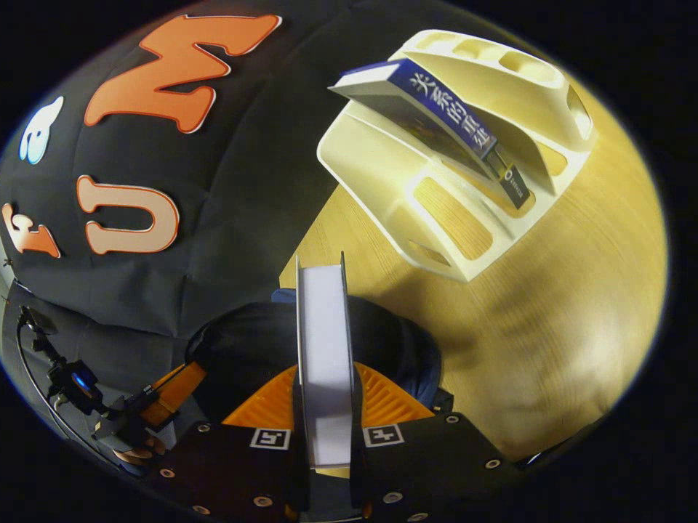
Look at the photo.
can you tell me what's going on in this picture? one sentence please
a gripper with orange fingers is holding a book upright near a wooden table, where a cream rack already has another book in it.
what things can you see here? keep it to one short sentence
there are two books, a cream rack, a wooden table, orange gripper fingers, and some big letters on a dark backdrop.
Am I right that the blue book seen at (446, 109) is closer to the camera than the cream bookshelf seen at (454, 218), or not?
Yes
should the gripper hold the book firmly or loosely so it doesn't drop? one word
firmly
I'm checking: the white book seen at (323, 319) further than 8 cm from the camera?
Yes
